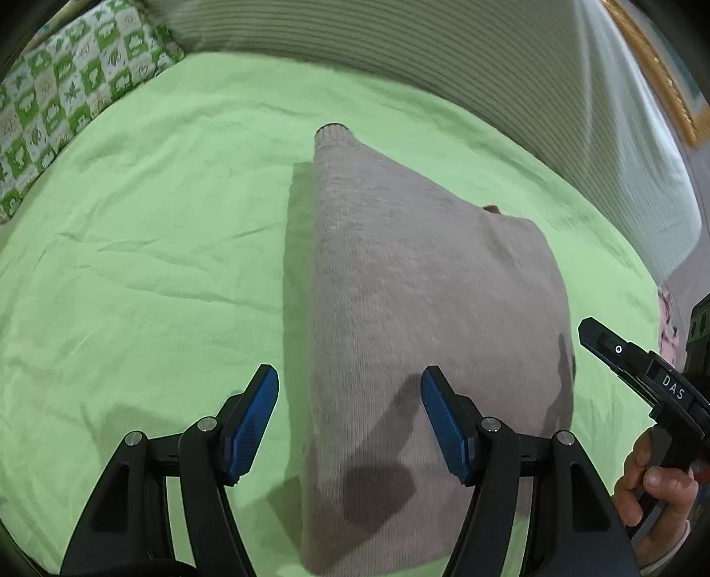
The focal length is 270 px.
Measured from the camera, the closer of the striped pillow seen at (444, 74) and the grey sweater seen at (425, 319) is the grey sweater.
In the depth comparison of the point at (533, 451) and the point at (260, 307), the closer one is the point at (533, 451).
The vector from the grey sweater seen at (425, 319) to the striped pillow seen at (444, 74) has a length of 32.4 centimetres.
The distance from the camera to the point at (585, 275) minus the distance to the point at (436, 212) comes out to 11.3 centimetres.
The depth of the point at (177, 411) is 13.6 centimetres.
